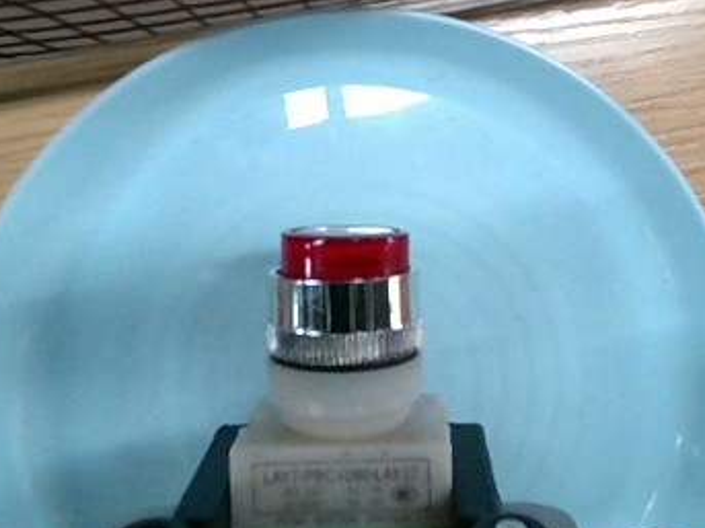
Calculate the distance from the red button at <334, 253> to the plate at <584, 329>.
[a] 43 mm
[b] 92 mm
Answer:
[b]
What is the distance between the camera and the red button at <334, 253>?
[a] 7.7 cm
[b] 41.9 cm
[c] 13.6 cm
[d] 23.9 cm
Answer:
[c]
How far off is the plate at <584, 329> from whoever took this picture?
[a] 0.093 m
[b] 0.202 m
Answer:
[b]
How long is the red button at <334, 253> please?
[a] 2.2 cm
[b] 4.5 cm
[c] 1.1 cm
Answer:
[a]
